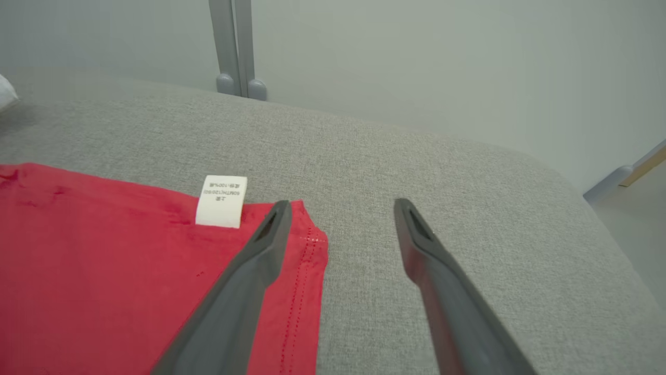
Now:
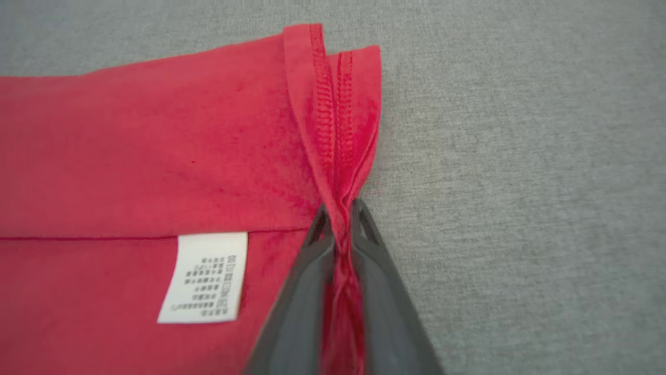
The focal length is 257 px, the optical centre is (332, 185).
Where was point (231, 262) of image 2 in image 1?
moved
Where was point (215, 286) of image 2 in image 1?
moved
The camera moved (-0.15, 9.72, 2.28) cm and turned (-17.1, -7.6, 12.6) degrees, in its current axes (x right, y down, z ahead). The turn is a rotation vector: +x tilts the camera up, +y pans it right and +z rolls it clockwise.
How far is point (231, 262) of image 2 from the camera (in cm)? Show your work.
Same point in image 1: it moved, so can't triangulate
Depth by eye: about 9.2 cm
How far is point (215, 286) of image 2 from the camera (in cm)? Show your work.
Same point in image 1: it moved, so can't triangulate
Depth by eye: about 8.8 cm
